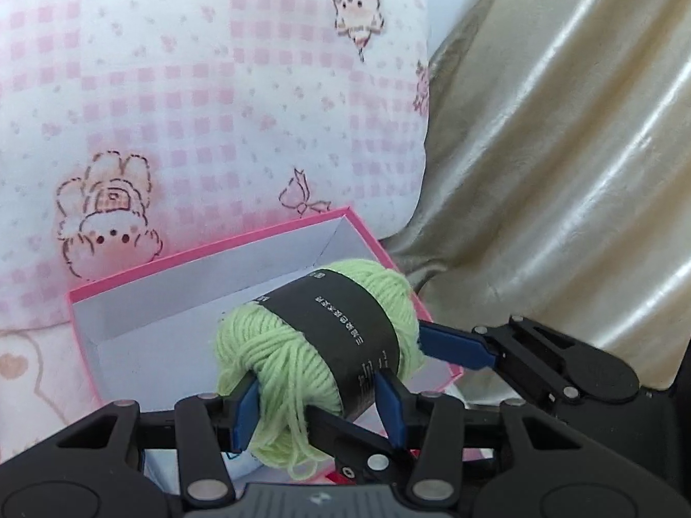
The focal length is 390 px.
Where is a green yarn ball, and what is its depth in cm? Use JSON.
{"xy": [315, 353], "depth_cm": 14.4}
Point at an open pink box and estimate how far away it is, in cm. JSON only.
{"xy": [222, 250], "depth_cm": 32.6}
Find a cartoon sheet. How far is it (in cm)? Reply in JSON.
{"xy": [21, 362], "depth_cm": 28.7}
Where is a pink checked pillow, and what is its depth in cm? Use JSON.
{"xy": [160, 101], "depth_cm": 30.1}
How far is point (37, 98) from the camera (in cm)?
23.2
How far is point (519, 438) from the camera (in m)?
0.073
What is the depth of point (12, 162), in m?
0.242
